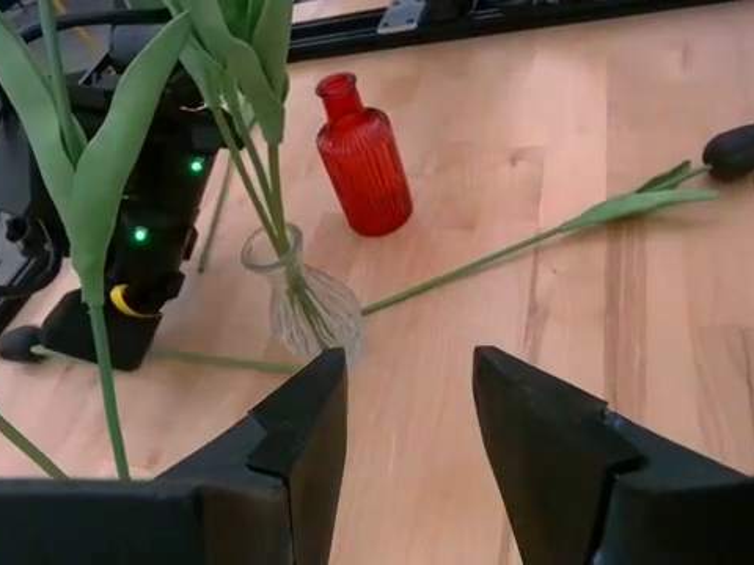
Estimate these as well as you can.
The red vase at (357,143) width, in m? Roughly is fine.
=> About 0.05 m.
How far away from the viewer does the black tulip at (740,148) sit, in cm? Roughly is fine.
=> About 34 cm.
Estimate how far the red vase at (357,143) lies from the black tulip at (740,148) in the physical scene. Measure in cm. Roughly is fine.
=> About 26 cm.
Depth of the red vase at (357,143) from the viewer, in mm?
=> About 368 mm.
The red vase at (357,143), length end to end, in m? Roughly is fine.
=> About 0.13 m.
